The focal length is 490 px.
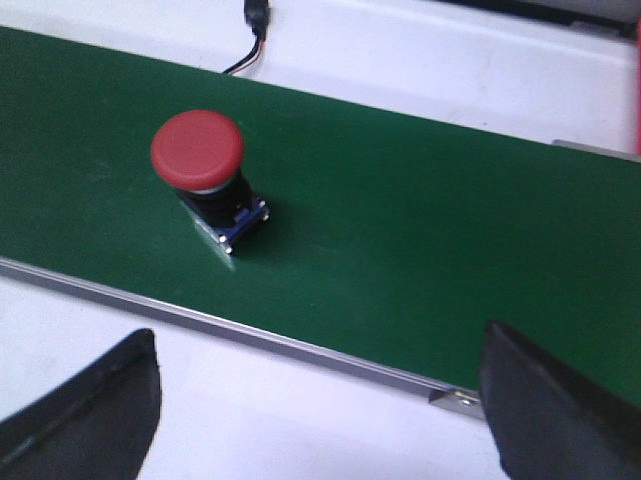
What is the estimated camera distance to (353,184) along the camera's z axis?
28.0cm

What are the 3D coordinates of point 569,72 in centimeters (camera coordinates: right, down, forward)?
(20.0, -12.4, 39.5)

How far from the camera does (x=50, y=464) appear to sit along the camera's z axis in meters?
0.069

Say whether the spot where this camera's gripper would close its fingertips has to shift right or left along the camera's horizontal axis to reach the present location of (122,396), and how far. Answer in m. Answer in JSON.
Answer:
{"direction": "left", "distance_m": 0.039}

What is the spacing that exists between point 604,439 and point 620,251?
230mm

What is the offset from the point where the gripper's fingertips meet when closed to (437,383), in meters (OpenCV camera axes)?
(0.054, 0.042, 0.121)

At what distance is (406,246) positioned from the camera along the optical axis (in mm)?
265

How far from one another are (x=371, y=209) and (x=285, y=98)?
3.52 inches

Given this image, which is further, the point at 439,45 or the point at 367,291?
the point at 439,45

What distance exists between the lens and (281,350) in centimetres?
30.0

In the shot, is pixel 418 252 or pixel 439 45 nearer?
pixel 418 252

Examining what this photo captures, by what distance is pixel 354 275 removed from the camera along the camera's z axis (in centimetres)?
25.8

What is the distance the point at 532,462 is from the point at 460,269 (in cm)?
17.4

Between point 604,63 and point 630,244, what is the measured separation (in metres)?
0.205

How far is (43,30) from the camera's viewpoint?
0.419 m

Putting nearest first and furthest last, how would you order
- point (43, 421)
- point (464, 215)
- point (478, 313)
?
1. point (43, 421)
2. point (478, 313)
3. point (464, 215)

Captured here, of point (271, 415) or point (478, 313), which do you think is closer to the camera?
point (478, 313)

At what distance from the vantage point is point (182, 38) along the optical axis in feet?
1.351

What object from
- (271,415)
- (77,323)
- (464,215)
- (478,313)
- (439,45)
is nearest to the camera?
(478,313)

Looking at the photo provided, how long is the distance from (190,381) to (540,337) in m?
0.200

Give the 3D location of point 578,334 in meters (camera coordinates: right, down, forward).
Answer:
(0.129, 0.053, 0.246)

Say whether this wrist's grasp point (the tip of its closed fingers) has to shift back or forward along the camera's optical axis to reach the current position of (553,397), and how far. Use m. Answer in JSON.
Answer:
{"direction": "back", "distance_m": 0.033}

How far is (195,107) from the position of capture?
0.300 metres

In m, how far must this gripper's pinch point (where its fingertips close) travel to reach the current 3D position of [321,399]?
0.195

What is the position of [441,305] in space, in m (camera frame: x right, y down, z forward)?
(0.063, 0.039, 0.252)

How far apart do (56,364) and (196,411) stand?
0.093 metres

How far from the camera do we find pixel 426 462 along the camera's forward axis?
0.931 feet
